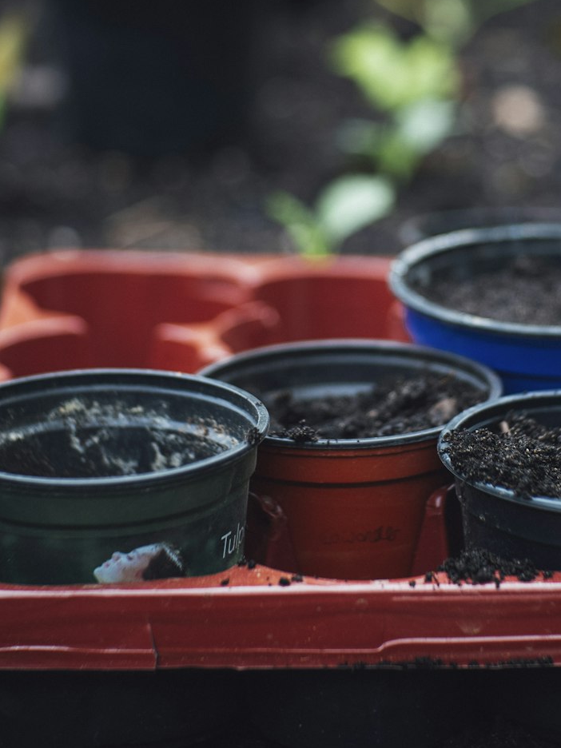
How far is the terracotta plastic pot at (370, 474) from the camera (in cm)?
142.4
